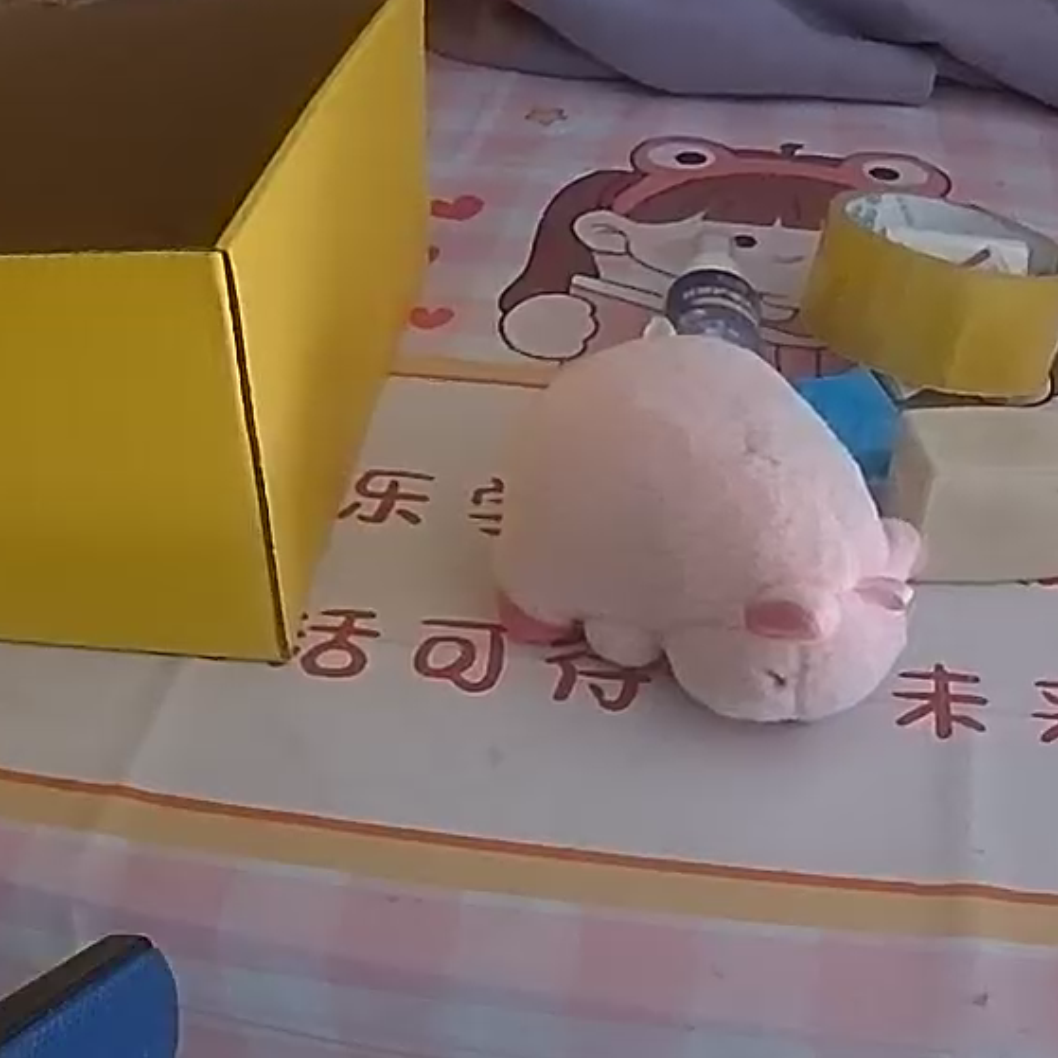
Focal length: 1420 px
Input: To reach the white charger cube seen at (1004,491) starting at the pink plush pig, which would be the wrong way to move in the image, left or right?
(a) right
(b) left
Output: (b) left
Input: Which direction, right or left, must x grow across the image so that the pink plush pig gets a larger x than the white charger cube seen at (1004,491)?
(a) left
(b) right
Output: (a) left
